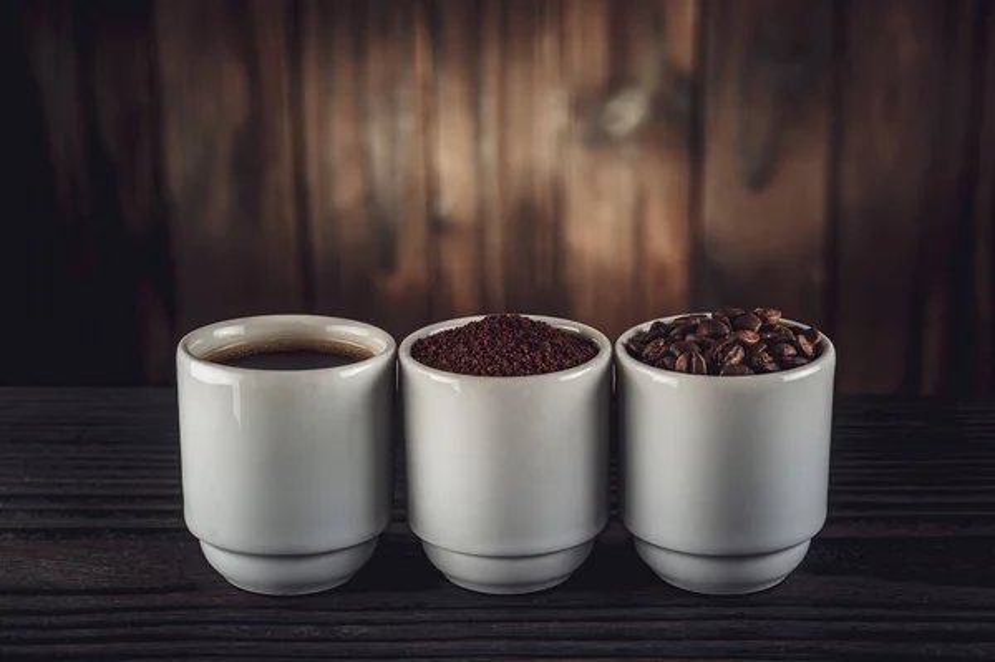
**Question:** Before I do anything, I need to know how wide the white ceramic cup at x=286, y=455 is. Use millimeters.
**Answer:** 63 millimeters

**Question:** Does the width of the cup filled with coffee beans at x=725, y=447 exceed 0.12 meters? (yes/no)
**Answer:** No

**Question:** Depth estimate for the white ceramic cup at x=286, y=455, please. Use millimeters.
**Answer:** 667 millimeters

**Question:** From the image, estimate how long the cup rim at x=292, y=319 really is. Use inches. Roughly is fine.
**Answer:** 3 inches

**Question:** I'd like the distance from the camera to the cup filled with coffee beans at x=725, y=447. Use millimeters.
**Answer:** 665 millimeters

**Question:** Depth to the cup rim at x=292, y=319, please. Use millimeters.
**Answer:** 713 millimeters

